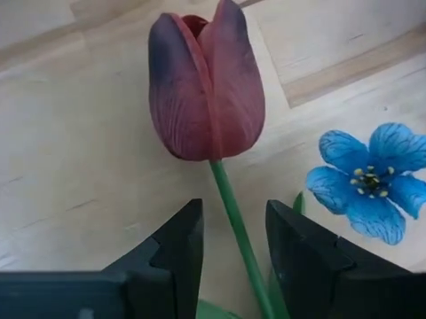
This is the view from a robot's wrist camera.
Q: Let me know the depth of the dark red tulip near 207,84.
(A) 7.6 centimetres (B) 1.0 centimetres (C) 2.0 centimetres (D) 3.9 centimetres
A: A
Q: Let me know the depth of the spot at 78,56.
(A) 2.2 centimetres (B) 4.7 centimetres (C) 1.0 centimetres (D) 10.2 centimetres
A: D
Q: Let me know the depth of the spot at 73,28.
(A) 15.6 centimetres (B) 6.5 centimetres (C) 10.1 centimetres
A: C
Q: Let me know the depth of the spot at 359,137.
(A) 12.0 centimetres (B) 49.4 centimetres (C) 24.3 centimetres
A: A
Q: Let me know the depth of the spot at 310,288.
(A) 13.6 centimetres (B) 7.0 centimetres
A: B
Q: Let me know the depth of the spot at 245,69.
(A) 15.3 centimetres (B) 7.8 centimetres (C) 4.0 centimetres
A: B
